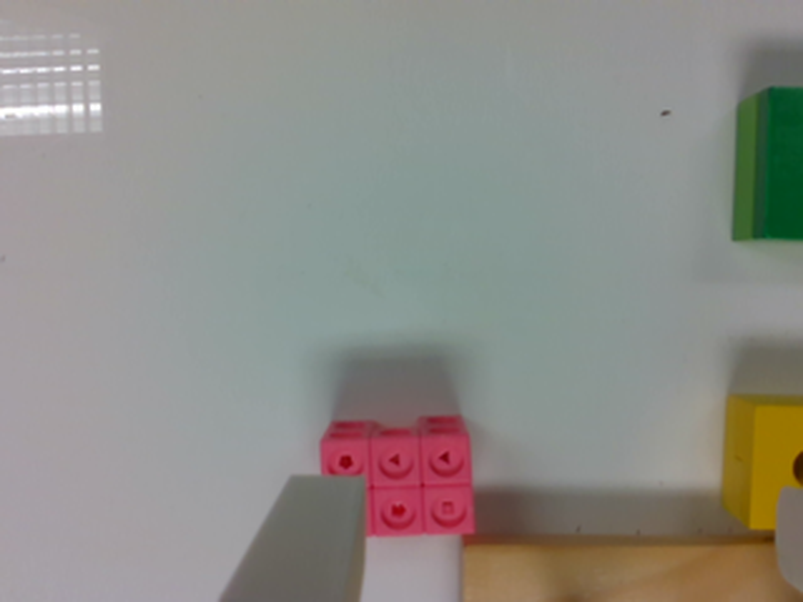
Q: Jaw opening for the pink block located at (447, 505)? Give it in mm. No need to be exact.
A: 18 millimetres
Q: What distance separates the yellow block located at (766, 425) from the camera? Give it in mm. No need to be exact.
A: 307 millimetres
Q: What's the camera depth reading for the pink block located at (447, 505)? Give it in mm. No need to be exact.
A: 299 millimetres
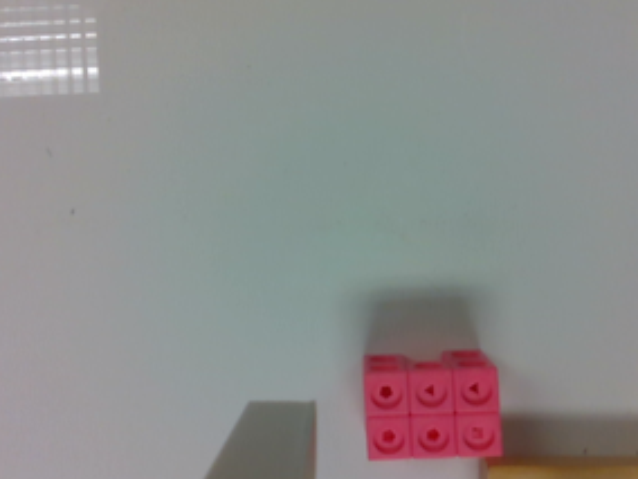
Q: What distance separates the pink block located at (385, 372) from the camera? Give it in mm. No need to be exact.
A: 304 millimetres
